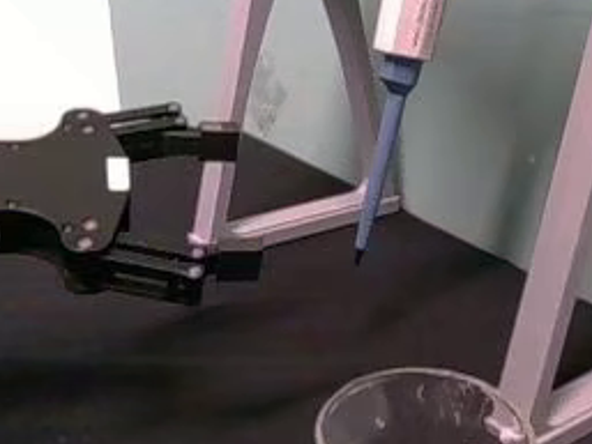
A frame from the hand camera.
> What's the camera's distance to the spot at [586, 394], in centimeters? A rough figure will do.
About 43 centimeters.
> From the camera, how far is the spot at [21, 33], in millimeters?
About 1075 millimeters.
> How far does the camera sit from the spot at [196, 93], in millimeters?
About 965 millimeters.
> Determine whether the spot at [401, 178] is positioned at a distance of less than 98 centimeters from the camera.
Yes.
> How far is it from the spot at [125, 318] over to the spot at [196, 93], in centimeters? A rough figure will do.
About 47 centimeters.
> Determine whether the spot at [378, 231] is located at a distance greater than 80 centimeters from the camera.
No.
